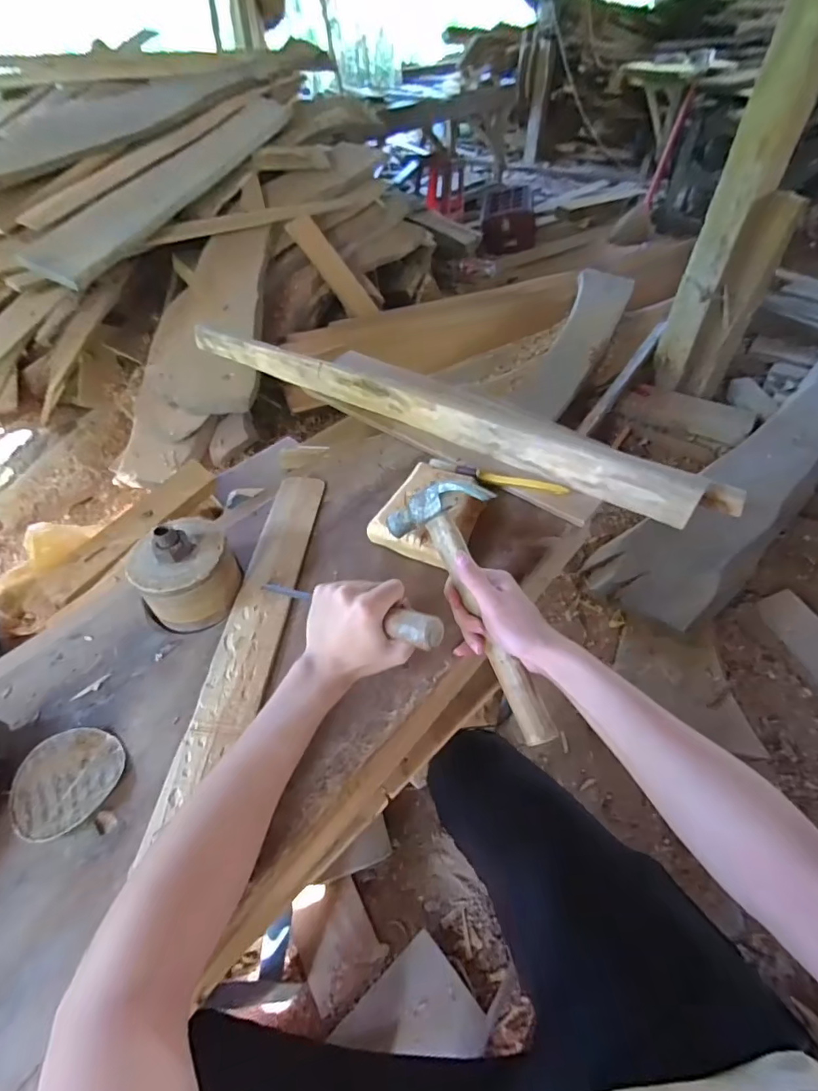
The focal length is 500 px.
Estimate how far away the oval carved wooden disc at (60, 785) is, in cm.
45.8
